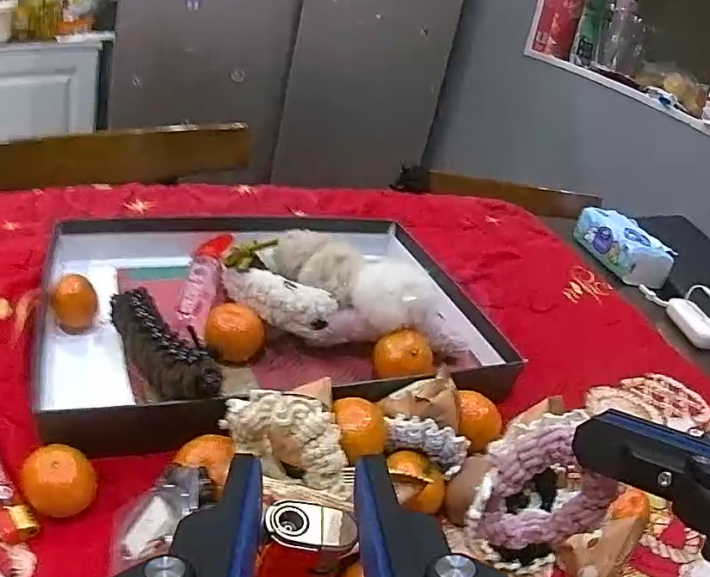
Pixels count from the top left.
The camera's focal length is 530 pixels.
am i right that the spot at <620, 222> is further from camera than the spot at <367, 55> -> no
Could you estimate how far the spot at <402, 534> is from the camera? -> 8.8 cm.
Depth comparison between the spot at <237, 61> and the spot at <302, 303>: which is farther? -> The spot at <237, 61> sits farther back.
